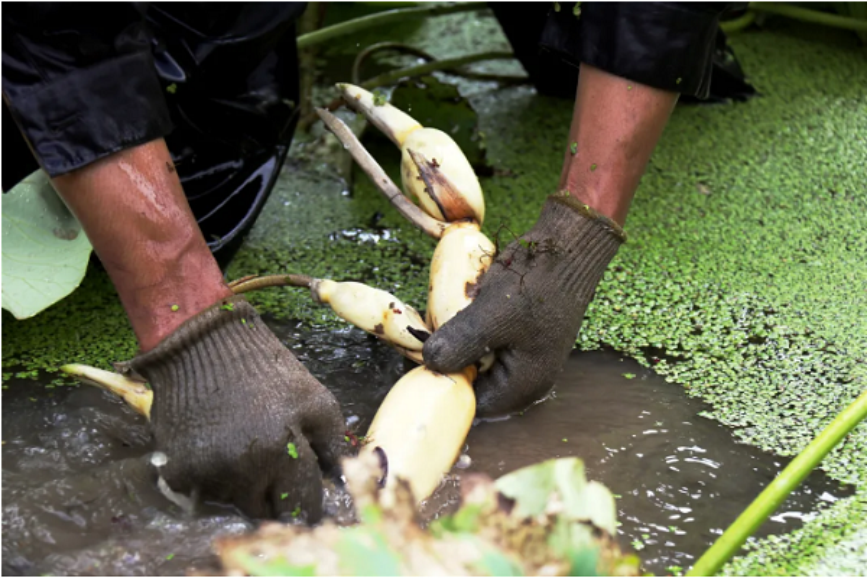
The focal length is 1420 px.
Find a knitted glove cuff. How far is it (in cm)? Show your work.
Position in the image: (211, 350)
Endpoints: (140, 374), (269, 330)
Span in the image = sqrt((269 - 140)^2 + (374 - 330)^2) = 136 px
Actual span ≈ 9.5 cm
Distance = focal length * actual span / span in the image = 1420 * 9.5 / 136 = 99.2 cm
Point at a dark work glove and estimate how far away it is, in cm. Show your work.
Position in the image: (240, 415)
Endpoints: (177, 331), (318, 516)
Span in the image = sqrt((318 - 177)^2 + (516 - 331)^2) = 233 px
Actual span ≈ 16.0 cm
Distance = focal length * actual span / span in the image = 1420 * 16.0 / 233 = 97.5 cm
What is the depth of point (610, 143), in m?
1.099
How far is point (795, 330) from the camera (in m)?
1.214
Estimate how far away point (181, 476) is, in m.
0.969
